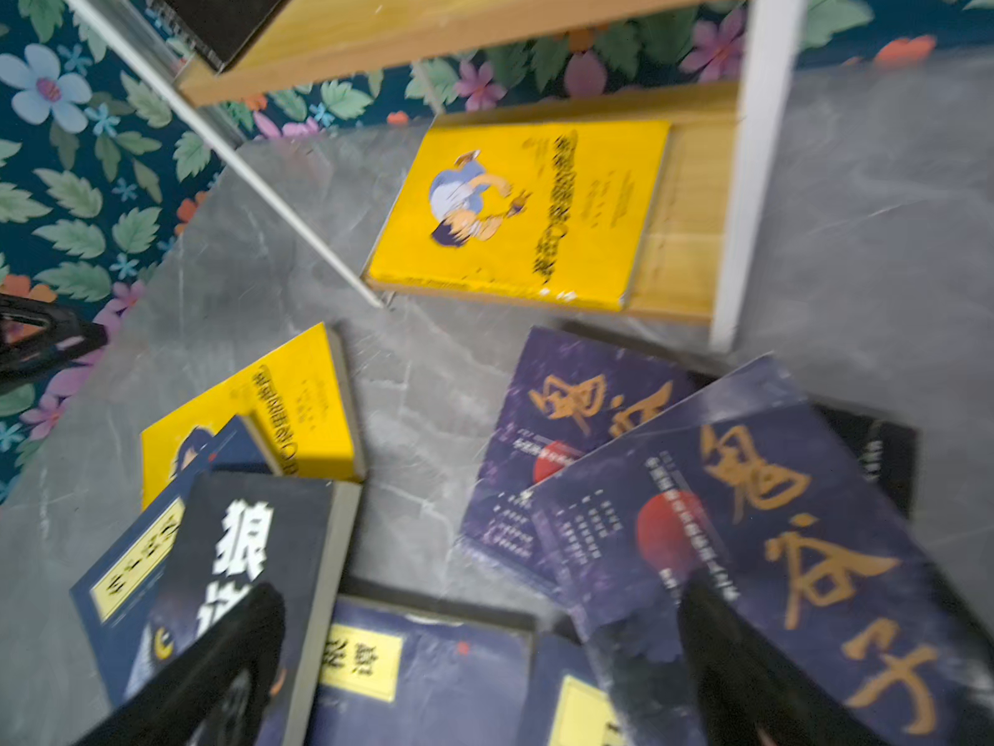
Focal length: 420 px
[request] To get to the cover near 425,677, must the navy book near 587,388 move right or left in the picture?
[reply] Left
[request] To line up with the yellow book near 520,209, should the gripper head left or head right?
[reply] Right
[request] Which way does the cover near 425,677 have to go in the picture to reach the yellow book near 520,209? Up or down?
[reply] Up
